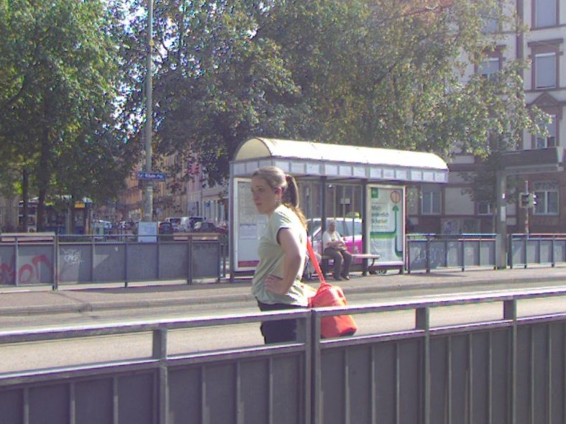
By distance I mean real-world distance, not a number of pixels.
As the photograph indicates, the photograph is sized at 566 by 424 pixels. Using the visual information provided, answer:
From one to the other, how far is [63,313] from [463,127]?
2215cm

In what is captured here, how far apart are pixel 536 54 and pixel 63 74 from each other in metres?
33.3

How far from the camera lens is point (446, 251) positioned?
19.5m

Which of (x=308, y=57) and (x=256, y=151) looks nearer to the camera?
(x=256, y=151)

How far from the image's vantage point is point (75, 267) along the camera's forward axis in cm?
1246

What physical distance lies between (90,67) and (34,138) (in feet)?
13.8

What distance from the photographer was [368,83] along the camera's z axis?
98.2 ft

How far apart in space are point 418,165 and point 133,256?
695 centimetres

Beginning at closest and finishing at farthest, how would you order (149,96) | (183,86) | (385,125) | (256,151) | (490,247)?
1. (256,151)
2. (490,247)
3. (183,86)
4. (149,96)
5. (385,125)

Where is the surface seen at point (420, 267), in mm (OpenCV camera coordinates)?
(3425, 1360, 18870)

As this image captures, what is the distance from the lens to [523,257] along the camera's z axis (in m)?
21.8

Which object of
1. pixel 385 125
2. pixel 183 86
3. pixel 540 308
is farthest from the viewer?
pixel 385 125

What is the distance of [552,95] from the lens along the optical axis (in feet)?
147

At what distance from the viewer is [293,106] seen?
24.8 metres

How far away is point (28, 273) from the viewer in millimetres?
11906

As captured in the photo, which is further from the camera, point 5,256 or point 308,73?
point 308,73

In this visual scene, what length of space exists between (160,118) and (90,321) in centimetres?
2017

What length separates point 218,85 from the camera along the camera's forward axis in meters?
26.7

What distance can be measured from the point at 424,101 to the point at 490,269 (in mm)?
13415

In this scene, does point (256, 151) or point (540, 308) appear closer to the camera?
point (540, 308)

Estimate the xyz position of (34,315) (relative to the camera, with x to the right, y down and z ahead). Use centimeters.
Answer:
(-356, 143, 978)

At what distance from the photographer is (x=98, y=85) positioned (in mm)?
21362

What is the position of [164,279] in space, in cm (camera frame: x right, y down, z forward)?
(-239, 131, 1391)
